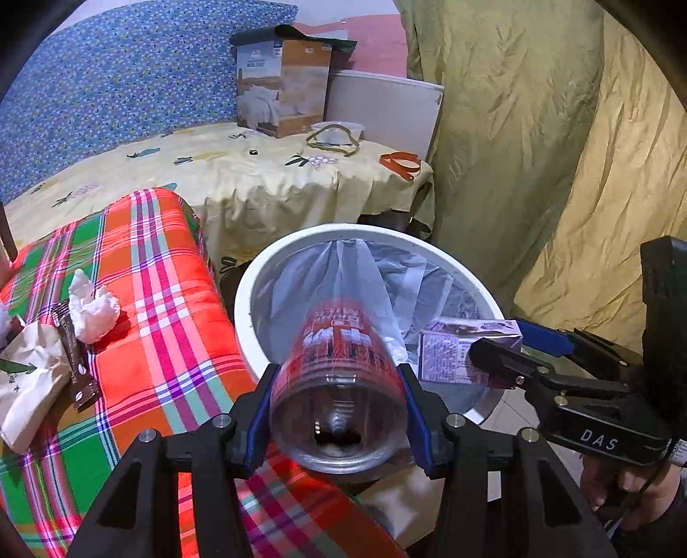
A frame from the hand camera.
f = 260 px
(1) I want the depth gap: how far behind the spot at 315,253 is the spot at 371,131? I need it in cm.
Solution: 73.9cm
(2) Point to a yellow sheet.
Solution: 258,180
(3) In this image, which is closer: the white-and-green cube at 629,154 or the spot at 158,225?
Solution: not in the image
(4) Give the pixel coordinates of a white lined trash bin.
Solution: 258,274
(5) Where in the image can you see a plaid-covered table?
Solution: 163,300
(6) When you look at this picture and think about how far things are from the camera, which would you say is nearer, the spot at 433,189 or the spot at 306,514?
Solution: the spot at 306,514
